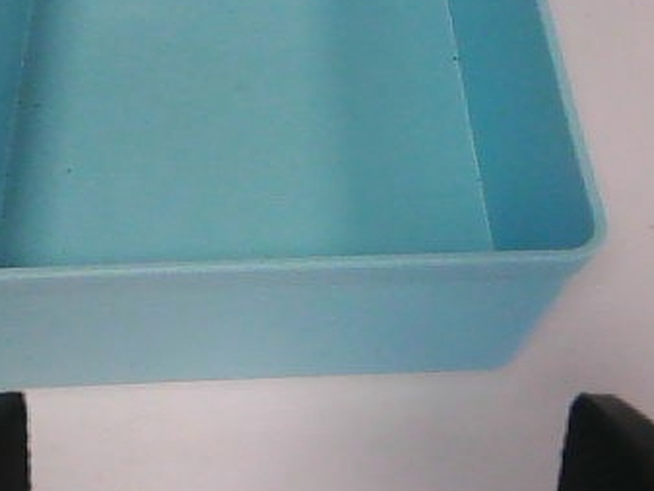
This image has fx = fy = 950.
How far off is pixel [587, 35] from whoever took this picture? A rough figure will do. Around 50 centimeters.
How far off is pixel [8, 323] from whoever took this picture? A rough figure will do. Around 33 centimeters.
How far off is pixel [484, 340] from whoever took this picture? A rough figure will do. Around 37 centimeters.
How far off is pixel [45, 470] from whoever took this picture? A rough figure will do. Around 37 centimeters.
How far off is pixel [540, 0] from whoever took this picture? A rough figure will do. Around 36 centimeters.
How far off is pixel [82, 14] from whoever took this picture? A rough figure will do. Around 49 centimeters.
